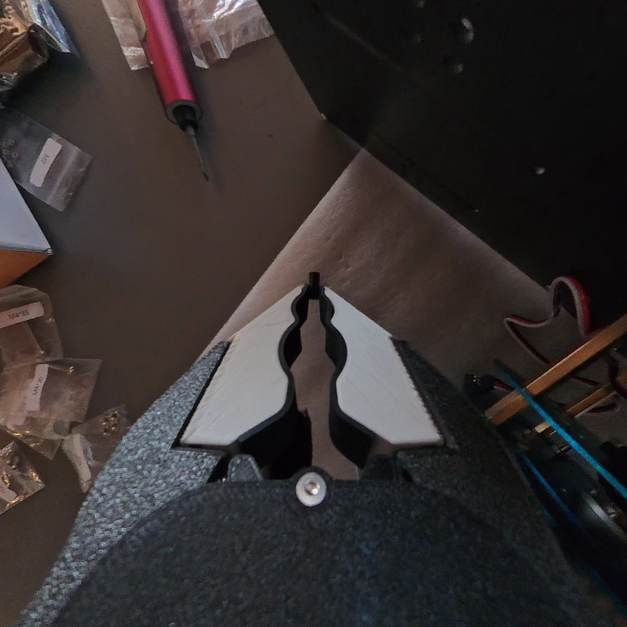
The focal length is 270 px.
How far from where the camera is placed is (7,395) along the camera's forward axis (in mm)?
186

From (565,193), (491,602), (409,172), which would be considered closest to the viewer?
(491,602)

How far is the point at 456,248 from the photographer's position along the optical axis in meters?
0.151

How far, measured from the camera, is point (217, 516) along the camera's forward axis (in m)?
0.048

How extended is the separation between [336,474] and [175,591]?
0.485 ft

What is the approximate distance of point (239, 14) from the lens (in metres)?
0.154

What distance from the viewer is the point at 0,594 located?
210 mm

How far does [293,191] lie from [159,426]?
141 mm

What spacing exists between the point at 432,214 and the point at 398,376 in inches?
4.36

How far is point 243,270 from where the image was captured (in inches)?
6.62

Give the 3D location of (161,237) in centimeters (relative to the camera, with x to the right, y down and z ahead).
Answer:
(-9.7, -4.8, 17.2)

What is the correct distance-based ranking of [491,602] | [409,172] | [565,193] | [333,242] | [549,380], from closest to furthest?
1. [491,602]
2. [565,193]
3. [549,380]
4. [409,172]
5. [333,242]

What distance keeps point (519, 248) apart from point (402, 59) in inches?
3.53

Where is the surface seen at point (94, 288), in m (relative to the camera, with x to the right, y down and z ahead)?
(-0.145, -0.017, 0.179)

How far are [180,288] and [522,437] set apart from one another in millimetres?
189

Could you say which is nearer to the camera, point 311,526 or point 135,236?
point 311,526

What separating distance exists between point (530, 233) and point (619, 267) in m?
0.027

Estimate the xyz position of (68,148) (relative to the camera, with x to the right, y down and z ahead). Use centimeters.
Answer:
(-15.4, -10.4, 17.0)

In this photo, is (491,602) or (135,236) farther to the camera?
(135,236)

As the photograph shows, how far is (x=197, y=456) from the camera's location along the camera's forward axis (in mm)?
61

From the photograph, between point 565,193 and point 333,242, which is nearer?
point 565,193

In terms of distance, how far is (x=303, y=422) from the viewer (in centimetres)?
16.9

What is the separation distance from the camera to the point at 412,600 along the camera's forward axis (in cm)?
3.9
